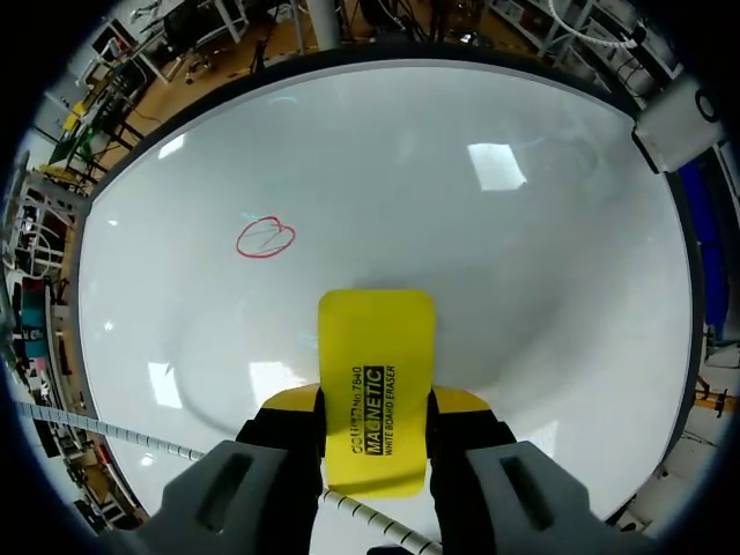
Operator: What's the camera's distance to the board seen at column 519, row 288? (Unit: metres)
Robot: It's roughly 0.122 metres from the lens.
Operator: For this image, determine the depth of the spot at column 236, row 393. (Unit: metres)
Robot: The camera is 0.124 metres from the spot at column 236, row 393.
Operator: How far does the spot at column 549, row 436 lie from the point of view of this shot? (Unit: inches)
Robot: It's roughly 4.3 inches from the lens.
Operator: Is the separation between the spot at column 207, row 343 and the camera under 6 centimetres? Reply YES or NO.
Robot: NO
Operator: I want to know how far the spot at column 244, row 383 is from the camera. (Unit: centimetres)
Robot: Somewhere near 12.5 centimetres.
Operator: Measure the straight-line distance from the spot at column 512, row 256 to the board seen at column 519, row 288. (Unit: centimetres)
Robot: About 1.9 centimetres apart.
